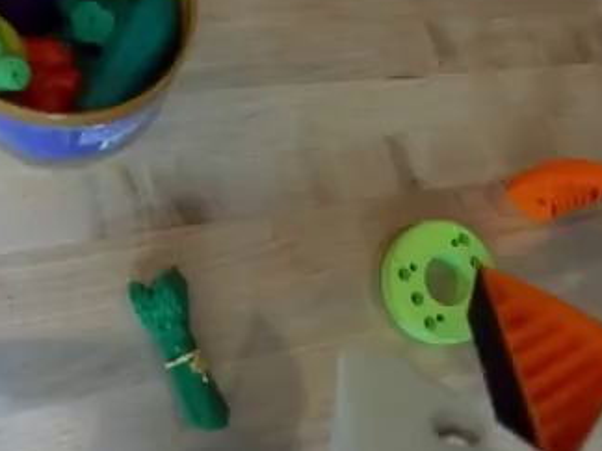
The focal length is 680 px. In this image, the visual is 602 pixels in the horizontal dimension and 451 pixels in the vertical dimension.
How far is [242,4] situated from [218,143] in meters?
0.108

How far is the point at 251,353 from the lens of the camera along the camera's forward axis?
1.439 ft

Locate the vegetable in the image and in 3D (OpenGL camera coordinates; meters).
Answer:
(181,353), at (-0.072, -0.077, -0.405)

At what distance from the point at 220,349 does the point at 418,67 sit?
269 millimetres

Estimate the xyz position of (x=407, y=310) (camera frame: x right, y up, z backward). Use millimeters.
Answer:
(74, -59, -463)

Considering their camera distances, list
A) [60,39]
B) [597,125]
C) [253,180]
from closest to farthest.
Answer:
[60,39] → [253,180] → [597,125]

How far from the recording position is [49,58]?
0.368 metres

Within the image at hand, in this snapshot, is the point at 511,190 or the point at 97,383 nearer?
the point at 97,383

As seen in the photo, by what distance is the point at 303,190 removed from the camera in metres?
0.477

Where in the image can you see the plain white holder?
(404, 448)

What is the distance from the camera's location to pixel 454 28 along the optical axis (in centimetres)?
55.5

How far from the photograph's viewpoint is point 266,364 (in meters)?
0.440

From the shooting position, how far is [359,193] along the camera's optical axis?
0.492 meters

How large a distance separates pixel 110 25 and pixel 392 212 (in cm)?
23.2

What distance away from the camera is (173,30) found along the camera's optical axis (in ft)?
1.246

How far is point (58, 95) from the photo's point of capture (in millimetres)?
364

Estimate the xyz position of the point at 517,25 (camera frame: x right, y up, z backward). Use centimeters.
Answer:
(18.4, 17.0, -57.9)

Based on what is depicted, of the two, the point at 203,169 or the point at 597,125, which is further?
the point at 597,125

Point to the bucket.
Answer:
(60, 134)

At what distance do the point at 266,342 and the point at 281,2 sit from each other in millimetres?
248
